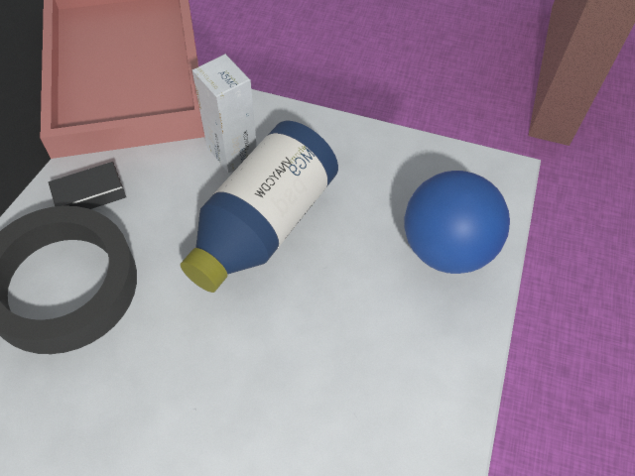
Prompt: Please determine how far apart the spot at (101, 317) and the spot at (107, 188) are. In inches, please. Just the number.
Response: 4.4

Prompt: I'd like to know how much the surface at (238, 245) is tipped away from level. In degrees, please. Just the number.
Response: 51

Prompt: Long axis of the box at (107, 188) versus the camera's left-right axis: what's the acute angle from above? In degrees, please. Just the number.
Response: 24

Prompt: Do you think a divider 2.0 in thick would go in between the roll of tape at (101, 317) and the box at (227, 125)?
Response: Yes

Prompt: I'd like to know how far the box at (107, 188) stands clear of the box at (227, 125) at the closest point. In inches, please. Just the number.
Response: 2.9

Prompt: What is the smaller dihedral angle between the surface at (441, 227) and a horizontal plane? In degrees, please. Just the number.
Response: 49

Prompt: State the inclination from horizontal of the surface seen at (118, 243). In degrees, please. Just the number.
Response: 0

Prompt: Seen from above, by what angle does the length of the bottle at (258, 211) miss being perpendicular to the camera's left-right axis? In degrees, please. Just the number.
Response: 31

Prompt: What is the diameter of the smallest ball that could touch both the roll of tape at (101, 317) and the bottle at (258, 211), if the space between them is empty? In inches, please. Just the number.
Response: 1.4

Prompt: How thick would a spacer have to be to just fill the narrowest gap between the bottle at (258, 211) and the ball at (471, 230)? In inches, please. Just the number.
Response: 2.4

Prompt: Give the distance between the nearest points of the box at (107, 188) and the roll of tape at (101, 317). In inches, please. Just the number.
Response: 0.2

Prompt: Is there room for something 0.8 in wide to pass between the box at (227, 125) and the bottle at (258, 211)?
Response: No

